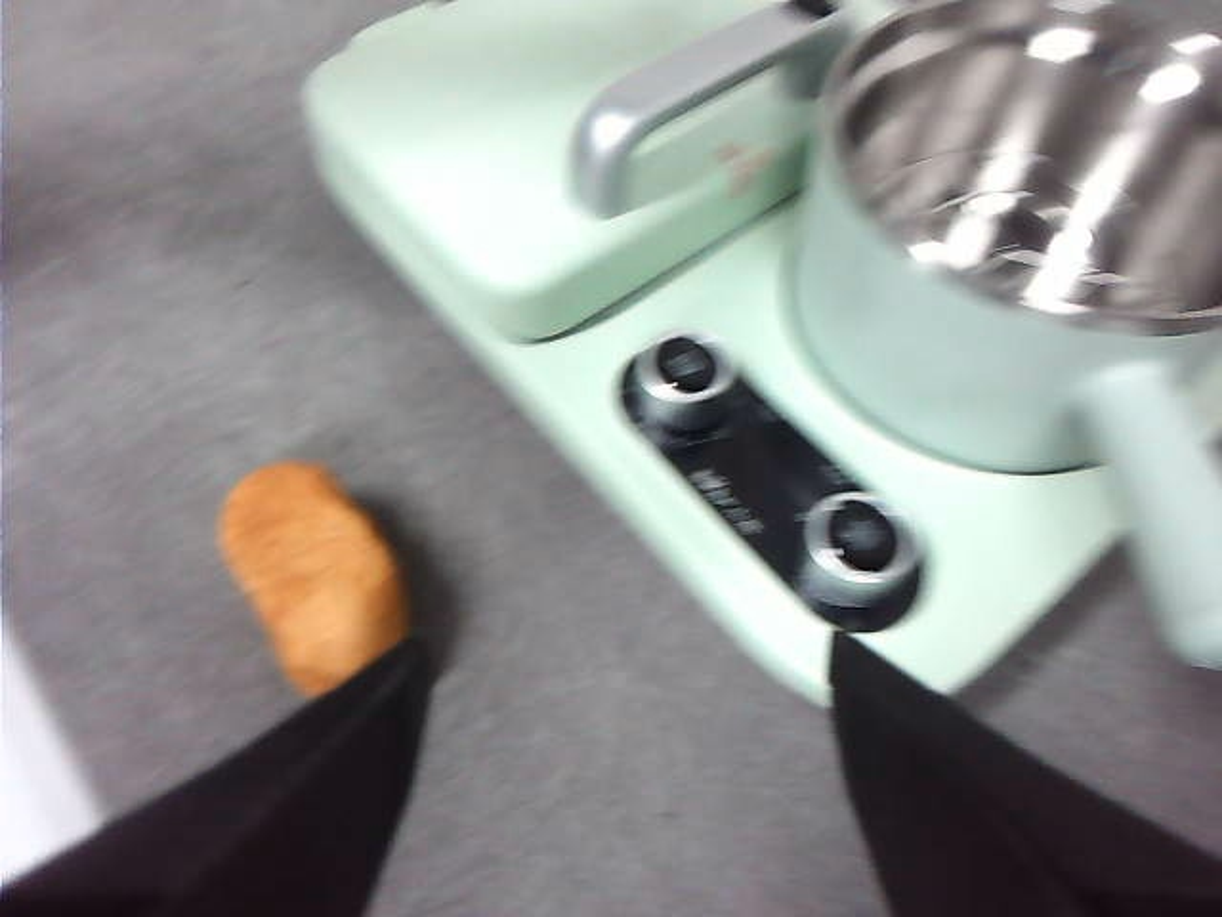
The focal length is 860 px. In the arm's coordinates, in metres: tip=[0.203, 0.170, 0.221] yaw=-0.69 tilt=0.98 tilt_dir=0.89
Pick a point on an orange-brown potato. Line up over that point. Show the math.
Orange-brown potato: at (312, 562)
Going straight down, the gripper lands at: (632, 889)
Gap right in the image ≈ -0.112 m
Gap up in the image ≈ 0.095 m
Image right, in the arm's axes = (cos(yaw), sin(yaw)) = (cos(-0.69), sin(-0.69)) = (0.771, -0.637)
Image up, in the arm's axes = (-sin(yaw), cos(yaw)) = (0.637, 0.771)
Move = gap right · image right + gap up · image up = -0.112 · (0.771, -0.637) + 0.095 · (0.637, 0.771) = (-0.026, 0.145) m
New position = tip + move = (0.203, 0.170) + (-0.026, 0.145) = (0.177, 0.315) m
Distance to move = √((-0.026)² + 0.145²) = 0.147 m
Lined up already (within 0.02 m)? 0.147 ≥ 0.02, so no
